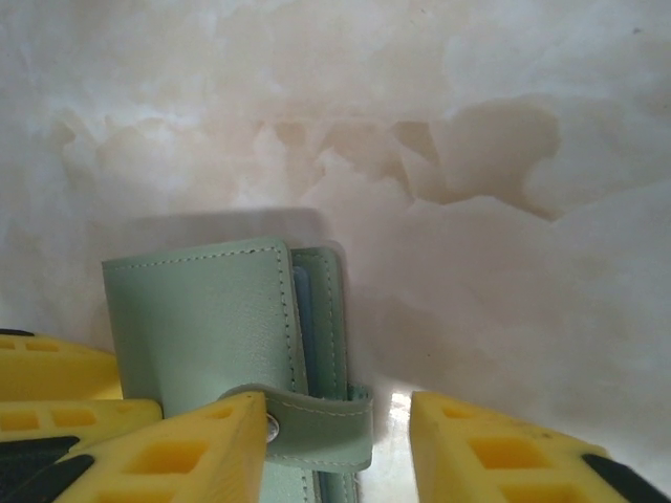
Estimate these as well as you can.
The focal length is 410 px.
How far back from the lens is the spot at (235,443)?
69 millimeters.
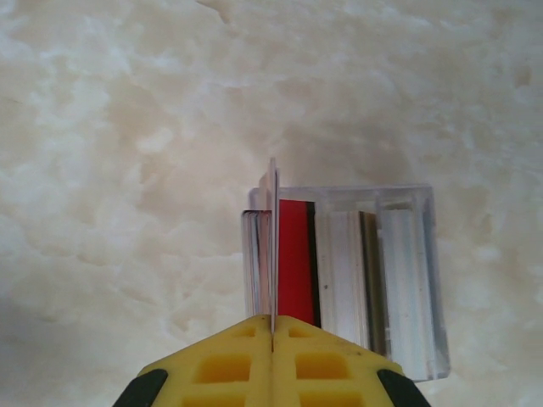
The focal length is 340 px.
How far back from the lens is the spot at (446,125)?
233 millimeters.
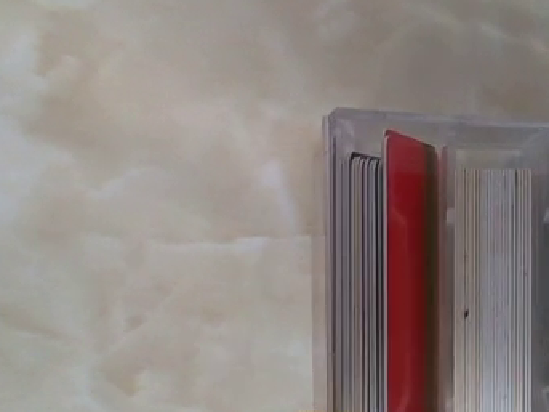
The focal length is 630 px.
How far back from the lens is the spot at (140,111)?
201 millimeters.
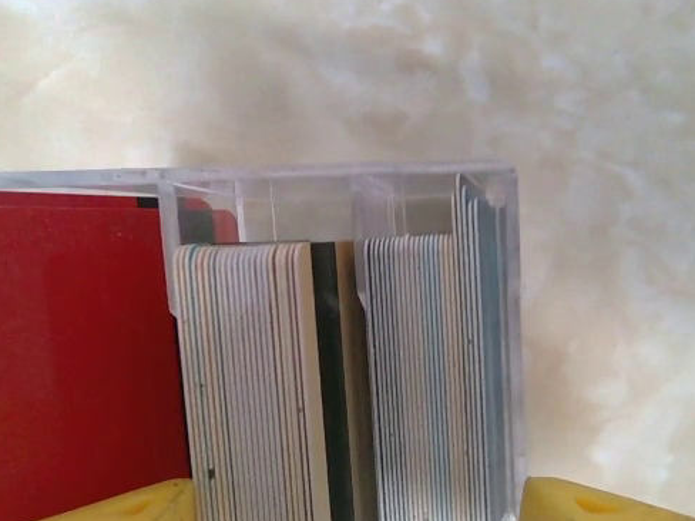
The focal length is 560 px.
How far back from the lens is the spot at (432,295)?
92 millimeters.
